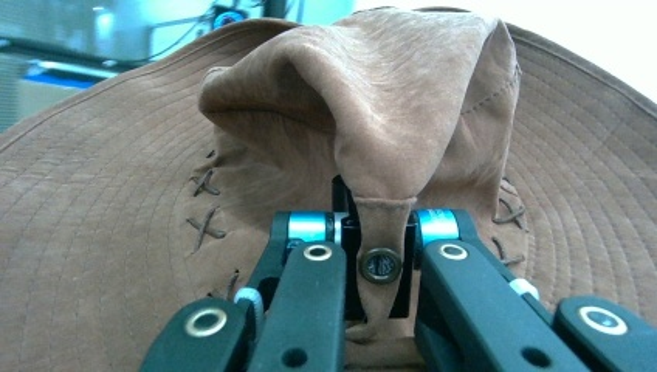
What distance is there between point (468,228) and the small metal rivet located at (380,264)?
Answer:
About 2.5cm apart.
